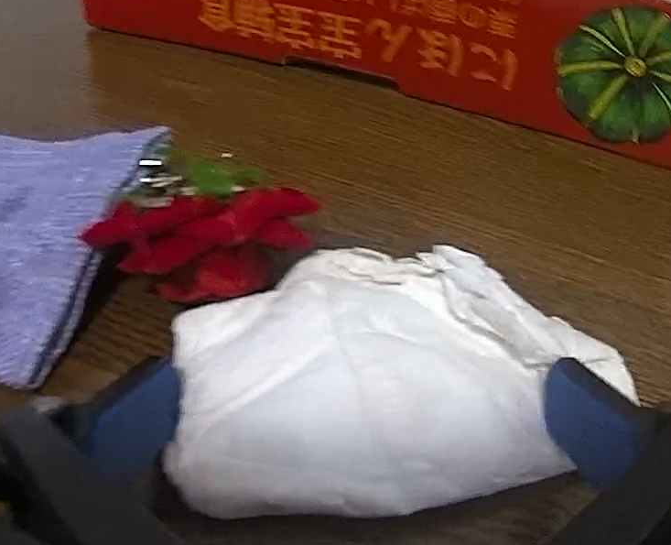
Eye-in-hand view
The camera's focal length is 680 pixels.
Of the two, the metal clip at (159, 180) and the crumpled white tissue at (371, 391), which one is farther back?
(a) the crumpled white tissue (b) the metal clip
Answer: b
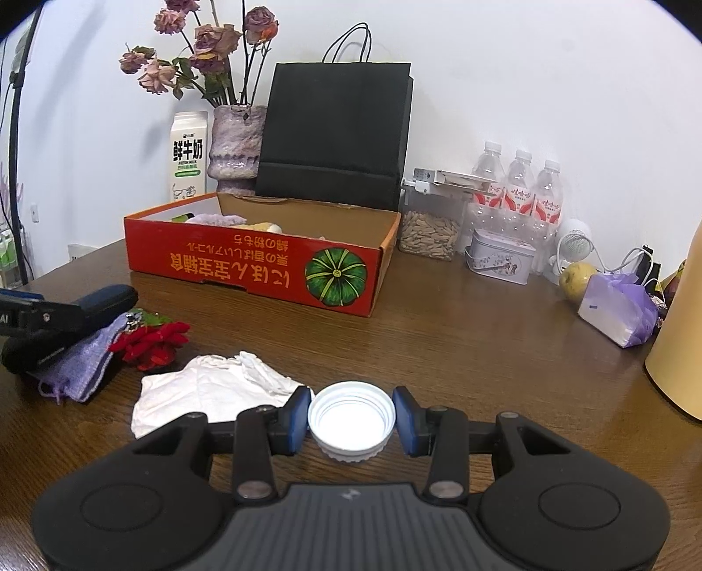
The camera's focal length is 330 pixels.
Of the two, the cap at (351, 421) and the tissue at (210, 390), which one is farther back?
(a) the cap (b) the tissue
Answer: b
